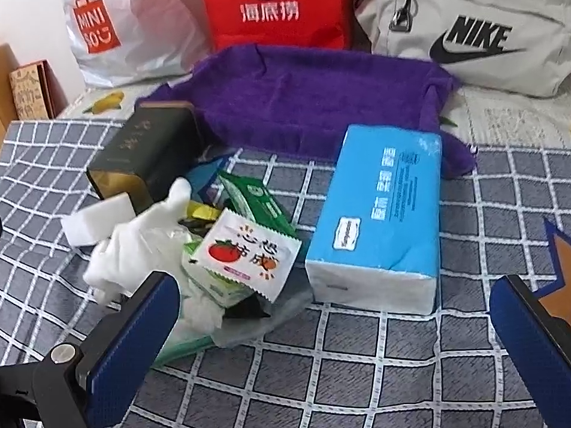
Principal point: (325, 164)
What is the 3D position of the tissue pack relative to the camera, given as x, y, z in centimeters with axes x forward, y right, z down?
(25.4, 3.3, 3.3)
